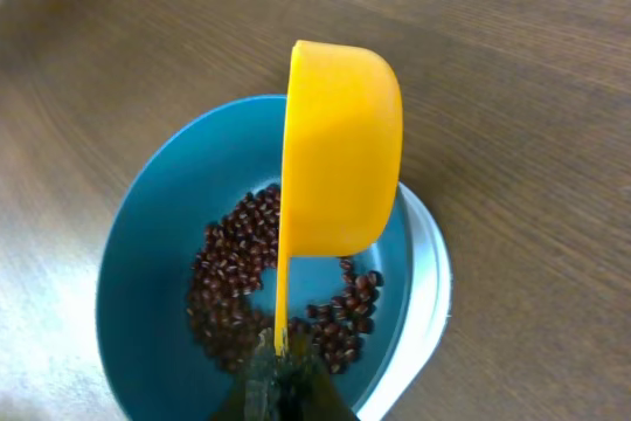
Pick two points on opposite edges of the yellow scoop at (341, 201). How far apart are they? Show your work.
Actual size ≈ 3.1 cm
Endpoints: (282, 197), (391, 205)
Size in pixels = √((391 - 282)² + (205 - 197)²) = 109 px
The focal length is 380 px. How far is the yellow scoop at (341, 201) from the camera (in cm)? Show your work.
Depth = focal length × actual size / size in pixels = 380 × 3.1 / 109 = 10.8 cm
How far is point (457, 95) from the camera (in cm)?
25.6
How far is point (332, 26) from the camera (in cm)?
32.2
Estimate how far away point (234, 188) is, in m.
0.242
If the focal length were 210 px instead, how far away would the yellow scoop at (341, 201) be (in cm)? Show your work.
Depth = focal length × actual size / size in pixels = 210 × 3.1 / 109 = 6.0 cm
